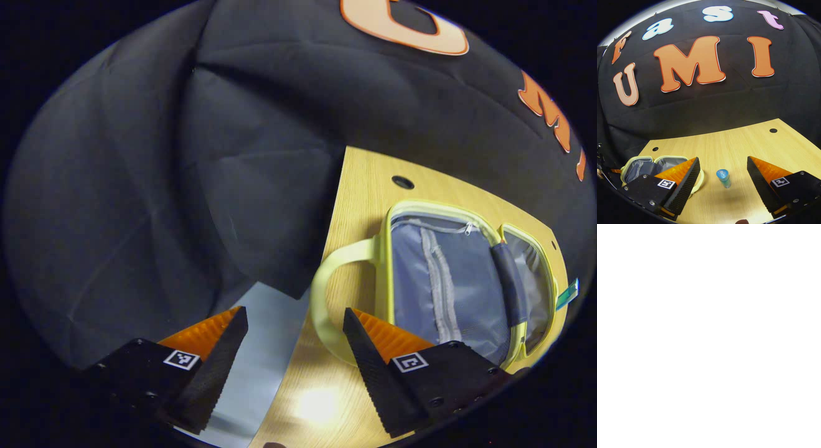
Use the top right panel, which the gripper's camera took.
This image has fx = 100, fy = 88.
- From the camera's point of view, which is nearer: the blue-capped bottle near (723, 177) or point (678, 118)?
- The blue-capped bottle near (723, 177).
- Depth of the wooden table near (738, 146) from the viewer?
- 51.9 centimetres.
- Camera-to-point (658, 103) range?
- 57.3 centimetres.
- Given 72 centimetres, is point (669, 52) nearer the camera than that? (yes/no)
- Yes.
